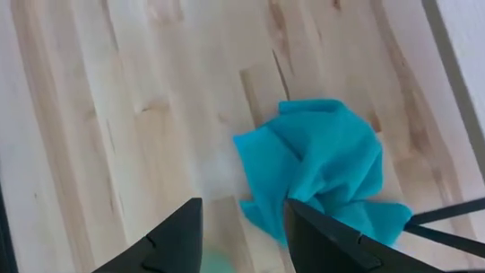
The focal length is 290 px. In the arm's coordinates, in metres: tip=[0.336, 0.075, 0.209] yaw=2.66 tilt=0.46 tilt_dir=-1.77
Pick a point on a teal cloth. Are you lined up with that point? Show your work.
Teal cloth: at (310, 155)
Spot straight below the gripper: (259, 192)
Gap right in the image ~ 0.046 m
Gap up in the image ~ 0.034 m
Image right, in the arm's axes = (cos(yaw), sin(yaw)) = (cos(2.66), sin(2.66)) = (-0.886, 0.463)
Image up, in the arm's axes = (-sin(yaw), cos(yaw)) = (-0.463, -0.886)
Move = gap right * image right + gap up * image up = 0.046 * (-0.886, 0.463) + 0.034 * (-0.463, -0.886) = (-0.056, -0.009) m
Target = tip + move = (0.336, 0.075) + (-0.056, -0.009) = (0.280, 0.066) m
Distance to move = sqrt((-0.056)**2 + (-0.009)**2) = 0.057 m
Lined up (within 0.02 m)? 0.057 >= 0.02, so no
